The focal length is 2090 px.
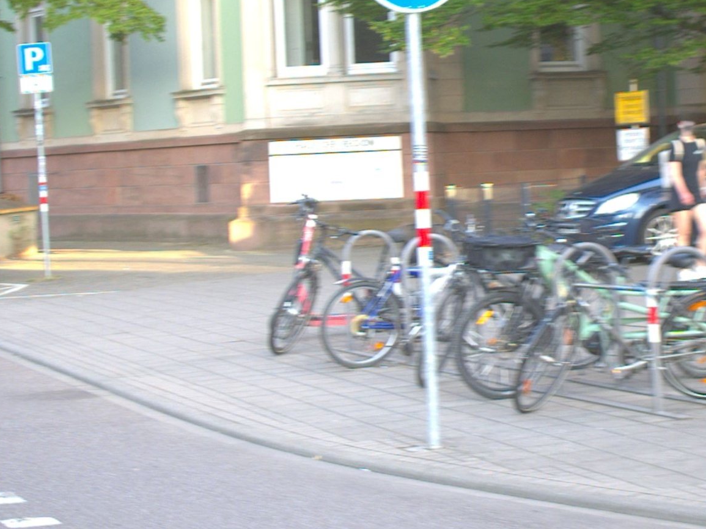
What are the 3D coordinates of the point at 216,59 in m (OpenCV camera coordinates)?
(-2.33, -3.49, 35.85)

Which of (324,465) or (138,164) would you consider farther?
(138,164)

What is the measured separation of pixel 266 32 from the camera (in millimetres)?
32072

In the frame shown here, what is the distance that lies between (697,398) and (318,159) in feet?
66.4

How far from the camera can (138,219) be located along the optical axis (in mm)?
37801

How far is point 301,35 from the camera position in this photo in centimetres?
3230

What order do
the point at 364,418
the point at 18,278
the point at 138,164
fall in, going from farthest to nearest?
the point at 138,164
the point at 18,278
the point at 364,418

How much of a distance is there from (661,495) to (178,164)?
27.3m

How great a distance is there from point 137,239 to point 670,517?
2911 centimetres

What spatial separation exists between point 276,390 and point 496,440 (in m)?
3.20

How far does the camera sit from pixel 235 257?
31.6m

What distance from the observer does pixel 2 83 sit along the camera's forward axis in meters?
43.0

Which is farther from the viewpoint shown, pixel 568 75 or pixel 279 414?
pixel 568 75

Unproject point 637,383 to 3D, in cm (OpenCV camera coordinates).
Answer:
(164, 68, 1207)

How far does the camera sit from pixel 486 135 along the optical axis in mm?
33023

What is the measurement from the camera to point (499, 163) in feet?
109

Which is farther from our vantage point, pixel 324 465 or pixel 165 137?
pixel 165 137

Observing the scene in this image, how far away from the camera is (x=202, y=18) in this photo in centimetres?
3577

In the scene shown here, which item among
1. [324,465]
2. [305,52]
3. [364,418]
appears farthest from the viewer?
[305,52]

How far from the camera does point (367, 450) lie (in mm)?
11826

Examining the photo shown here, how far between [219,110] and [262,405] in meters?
21.8

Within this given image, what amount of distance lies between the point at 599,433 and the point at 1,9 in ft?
89.5

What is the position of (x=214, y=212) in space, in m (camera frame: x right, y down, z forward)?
(-2.34, -0.87, 35.58)
